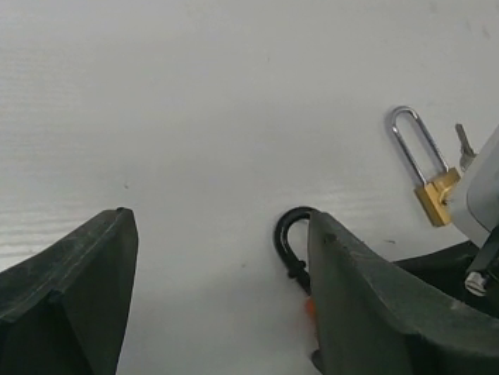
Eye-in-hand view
- In the direction the fingers point, how far is the small brass padlock ahead of the jaws?
- 108 mm
- The small brass padlock right of the gripper?
- yes
